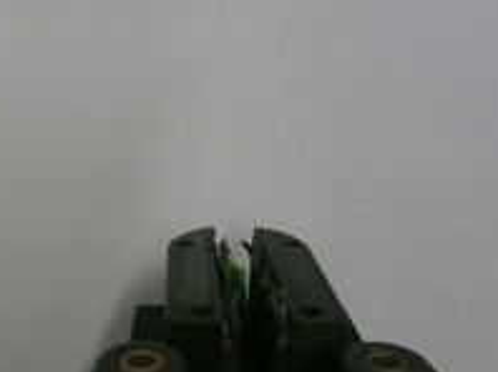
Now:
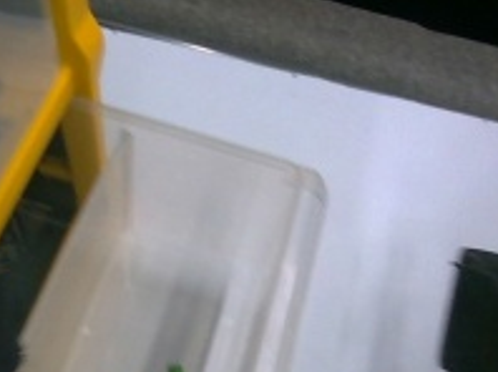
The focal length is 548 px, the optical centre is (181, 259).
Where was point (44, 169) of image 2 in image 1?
out of view
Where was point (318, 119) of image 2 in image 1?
out of view
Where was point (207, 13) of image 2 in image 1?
out of view
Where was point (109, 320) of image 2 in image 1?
out of view
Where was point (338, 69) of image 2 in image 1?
out of view
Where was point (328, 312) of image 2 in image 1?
out of view
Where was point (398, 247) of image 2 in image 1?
out of view
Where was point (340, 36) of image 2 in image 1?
out of view
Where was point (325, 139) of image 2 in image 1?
out of view
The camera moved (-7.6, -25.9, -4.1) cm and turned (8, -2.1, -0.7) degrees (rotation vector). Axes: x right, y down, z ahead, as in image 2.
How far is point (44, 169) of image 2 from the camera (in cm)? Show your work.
Match in image 1: out of view, so can't triangulate
Depth ≈ 26.7 cm
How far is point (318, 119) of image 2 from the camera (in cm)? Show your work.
Match in image 1: out of view, so can't triangulate
Depth ≈ 34.6 cm
